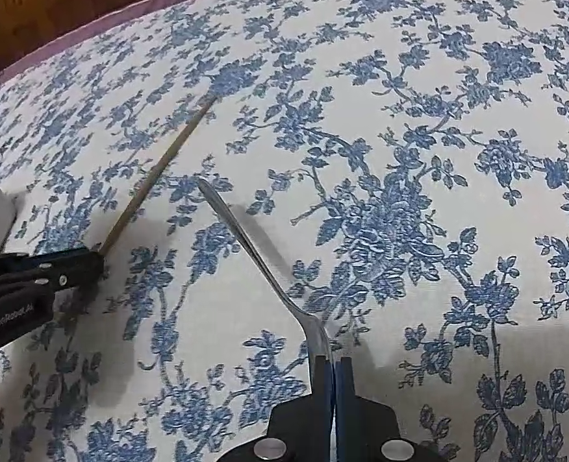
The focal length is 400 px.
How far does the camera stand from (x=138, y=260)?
233 mm

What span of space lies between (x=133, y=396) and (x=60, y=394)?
0.187 feet

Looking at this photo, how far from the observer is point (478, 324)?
15.5 cm

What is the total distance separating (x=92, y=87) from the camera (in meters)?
0.43

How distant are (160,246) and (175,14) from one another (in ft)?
1.43

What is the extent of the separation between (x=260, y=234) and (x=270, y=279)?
0.03 meters

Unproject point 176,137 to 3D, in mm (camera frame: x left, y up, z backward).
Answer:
(85, 74, -299)

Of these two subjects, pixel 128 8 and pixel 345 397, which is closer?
pixel 345 397

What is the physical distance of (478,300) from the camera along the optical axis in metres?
0.16

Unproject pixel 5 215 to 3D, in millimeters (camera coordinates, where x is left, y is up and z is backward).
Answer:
(257, 22, -303)

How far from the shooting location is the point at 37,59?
3.686 feet

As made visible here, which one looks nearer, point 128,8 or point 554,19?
point 554,19

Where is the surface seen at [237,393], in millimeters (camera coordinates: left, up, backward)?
(22, -72, -168)

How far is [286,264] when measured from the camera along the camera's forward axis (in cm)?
20.1

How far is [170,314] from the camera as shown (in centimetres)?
20.3

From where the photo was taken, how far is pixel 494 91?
0.24m

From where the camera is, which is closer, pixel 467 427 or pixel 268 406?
pixel 467 427

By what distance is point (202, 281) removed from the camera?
21.0cm

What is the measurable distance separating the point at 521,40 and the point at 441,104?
0.13 metres

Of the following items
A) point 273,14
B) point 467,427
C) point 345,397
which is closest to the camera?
point 345,397

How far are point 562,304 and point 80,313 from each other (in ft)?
0.87

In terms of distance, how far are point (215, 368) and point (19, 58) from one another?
1.80 meters

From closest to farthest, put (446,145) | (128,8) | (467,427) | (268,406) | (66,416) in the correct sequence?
(467,427) → (268,406) → (66,416) → (446,145) → (128,8)
